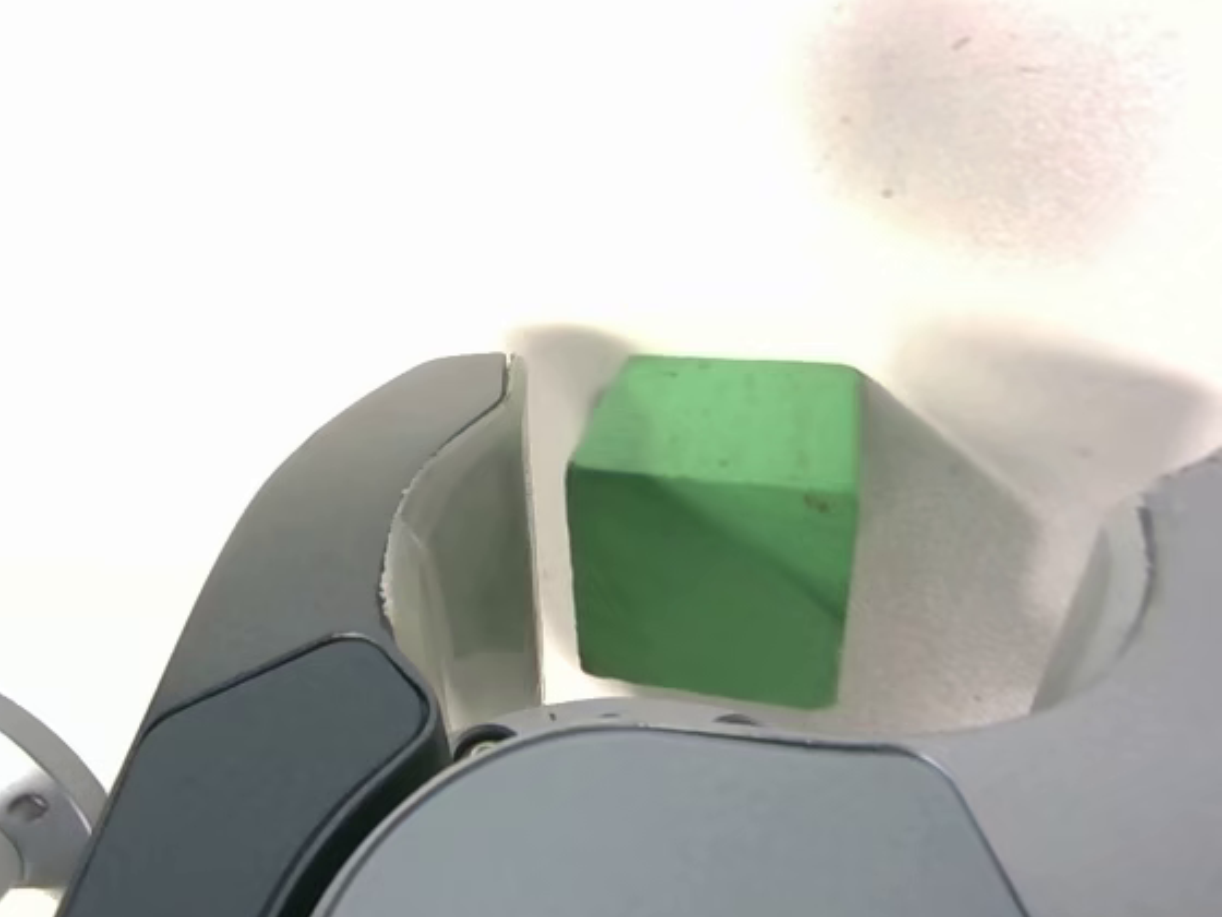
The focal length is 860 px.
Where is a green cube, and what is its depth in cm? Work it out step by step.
Position in the image: (714, 466)
Edge pixels: (570, 524), (853, 537)
Apparent span = √((853 − 570)² + (537 − 524)²) = 283 px
Physical span ≈ 3.7 cm
Distance from the camera = focal length × physical span / apparent span = 860 × 3.7 / 283 = 11.2 cm
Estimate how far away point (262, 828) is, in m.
0.06
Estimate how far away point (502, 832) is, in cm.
5.6
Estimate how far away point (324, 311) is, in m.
0.17
